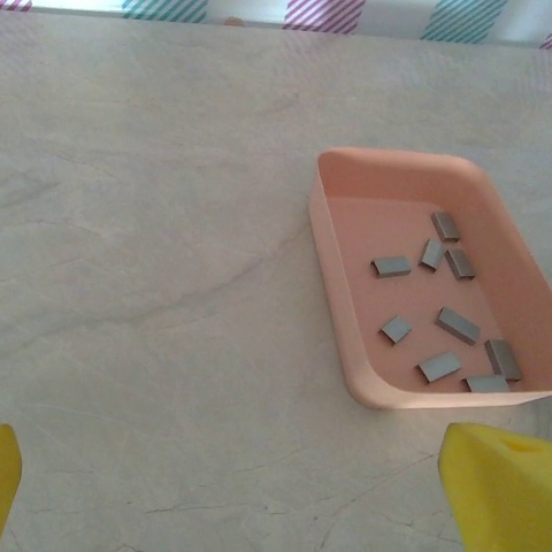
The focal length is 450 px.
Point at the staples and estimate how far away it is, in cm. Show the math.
Location: (457, 324)
Edges: (439, 314), (477, 338)
Size in the image = sqrt((477 - 439)^2 + (338 - 314)^2) = 45 px
Real size: about 2.7 cm
Distance = focal length * real size / size in the image = 450 * 2.7 / 45 = 27.0 cm
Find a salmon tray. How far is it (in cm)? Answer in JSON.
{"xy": [336, 276], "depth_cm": 27.0}
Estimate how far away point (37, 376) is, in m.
0.241
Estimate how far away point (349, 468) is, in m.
0.237
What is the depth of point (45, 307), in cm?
26.4
